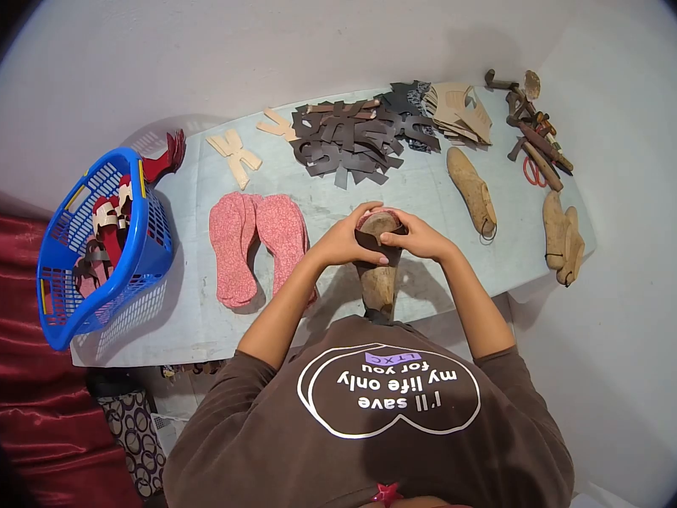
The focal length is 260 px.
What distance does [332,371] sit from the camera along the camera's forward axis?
21.1 centimetres

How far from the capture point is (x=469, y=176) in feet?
1.852

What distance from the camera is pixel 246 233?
56.3 cm

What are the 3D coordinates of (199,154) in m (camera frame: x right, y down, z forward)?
(-0.430, -0.303, 0.679)

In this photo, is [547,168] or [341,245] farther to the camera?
[547,168]

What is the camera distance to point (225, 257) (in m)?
0.543

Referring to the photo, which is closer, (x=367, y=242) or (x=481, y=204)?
(x=367, y=242)

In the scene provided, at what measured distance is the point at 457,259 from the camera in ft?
1.196

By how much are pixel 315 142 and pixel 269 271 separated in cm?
35.6

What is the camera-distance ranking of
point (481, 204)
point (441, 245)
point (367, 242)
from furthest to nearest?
point (481, 204), point (367, 242), point (441, 245)

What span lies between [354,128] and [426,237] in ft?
1.340

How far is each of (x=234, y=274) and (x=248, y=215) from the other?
0.138 metres

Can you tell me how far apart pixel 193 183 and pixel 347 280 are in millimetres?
519

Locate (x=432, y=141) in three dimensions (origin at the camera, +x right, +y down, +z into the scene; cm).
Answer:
(25.2, -30.8, 63.4)

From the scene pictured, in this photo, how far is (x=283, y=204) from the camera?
1.841 ft

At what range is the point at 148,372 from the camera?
3.666ft

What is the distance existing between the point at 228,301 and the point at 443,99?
2.559 feet

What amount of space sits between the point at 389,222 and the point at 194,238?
51.3 centimetres

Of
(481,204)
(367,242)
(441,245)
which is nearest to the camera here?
(441,245)

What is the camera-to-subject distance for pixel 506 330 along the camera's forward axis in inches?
12.67

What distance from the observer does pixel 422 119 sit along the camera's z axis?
630mm

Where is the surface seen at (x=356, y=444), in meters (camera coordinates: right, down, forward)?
(0.011, 0.138, 0.152)
